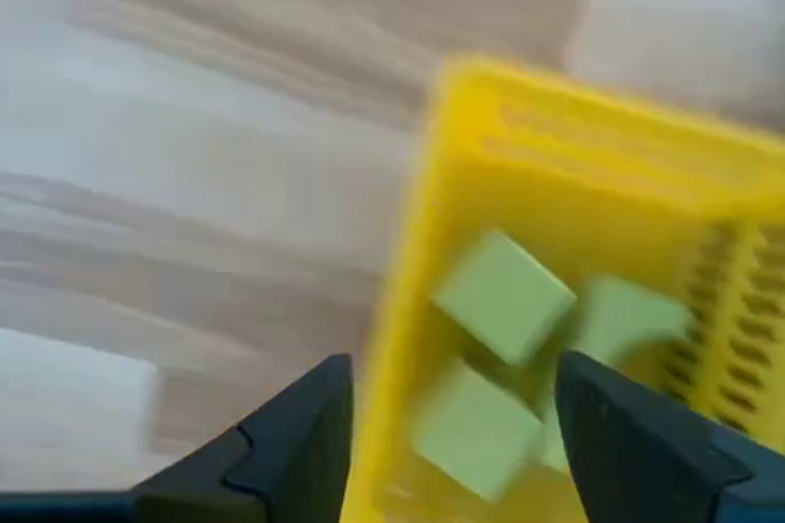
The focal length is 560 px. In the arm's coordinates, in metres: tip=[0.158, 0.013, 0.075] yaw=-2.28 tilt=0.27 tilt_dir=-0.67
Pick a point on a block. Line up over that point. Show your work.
Block: at (503, 295)
Going straight down, the gripper lands at: (442, 311)
Offset right in the picture ≈ 0.016 m
Offset up in the picture ≈ 0.009 m
Picture right, in the arm's axes = (cos(yaw), sin(yaw)) = (cos(-2.28), sin(-2.28)) = (-0.651, -0.759)
Picture up, in the arm's axes = (-sin(yaw), cos(yaw)) = (0.759, -0.651)
Move = offset right × picture right + offset up × picture up = 0.016 × (-0.651, -0.759) + 0.009 × (0.759, -0.651) = (-0.004, -0.018) m
New position = tip + move = (0.158, 0.013) + (-0.004, -0.018) = (0.154, -0.005) m
Length of the move = √((-0.004)² + (-0.018)²) = 0.018 m
Lined up before moving (within 0.02 m)? 0.018 < 0.02, so yes
